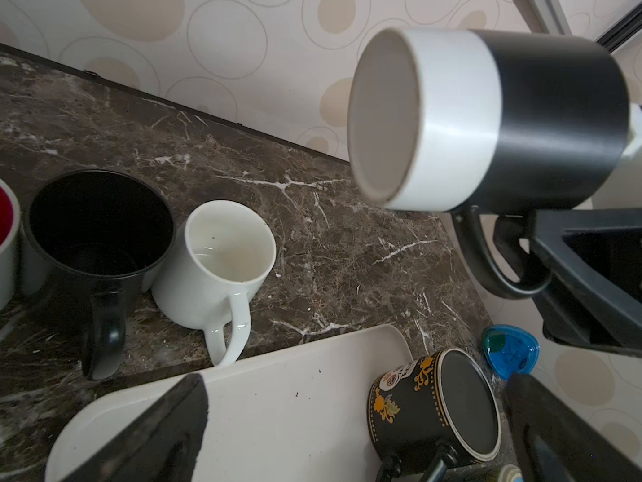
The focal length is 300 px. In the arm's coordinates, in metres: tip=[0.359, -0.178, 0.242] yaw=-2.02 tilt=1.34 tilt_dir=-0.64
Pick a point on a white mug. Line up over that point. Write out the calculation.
White mug: at (222, 221)
Where the gripper would land: below the picture
Offset right in the picture ≈ -0.036 m
Offset up in the picture ≈ 0.186 m
Picture right, in the arm's axes = (cos(yaw), sin(yaw)) = (cos(-2.02), sin(-2.02)) = (-0.434, -0.901)
Picture up, in the arm's axes = (-sin(yaw), cos(yaw)) = (0.901, -0.434)
Move = offset right × picture right + offset up × picture up = -0.036 × (-0.434, -0.901) + 0.186 × (0.901, -0.434) = (0.183, -0.048) m
Target = tip + move = (0.359, -0.178) + (0.183, -0.048) = (0.542, -0.226) m
Distance to move = √(0.183² + (-0.048)²) = 0.189 m
Lined up before moving (within 0.02 m)? 0.189 ≥ 0.02, so no
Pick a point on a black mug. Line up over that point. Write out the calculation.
Black mug: at (97, 227)
Where the gripper would land: below the picture
Offset right in the picture ≈ -0.121 m
Offset up in the picture ≈ 0.147 m
Picture right, in the arm's axes = (cos(yaw), sin(yaw)) = (cos(-2.02), sin(-2.02)) = (-0.434, -0.901)
Picture up, in the arm's axes = (-sin(yaw), cos(yaw)) = (0.901, -0.434)
Move = offset right × picture right + offset up × picture up = -0.121 × (-0.434, -0.901) + 0.147 × (0.901, -0.434) = (0.185, 0.045) m
Target = tip + move = (0.359, -0.178) + (0.185, 0.045) = (0.544, -0.133) m
Distance to move = √(0.185² + 0.045²) = 0.190 m
Lined up before moving (within 0.02 m)? 0.190 ≥ 0.02, so no
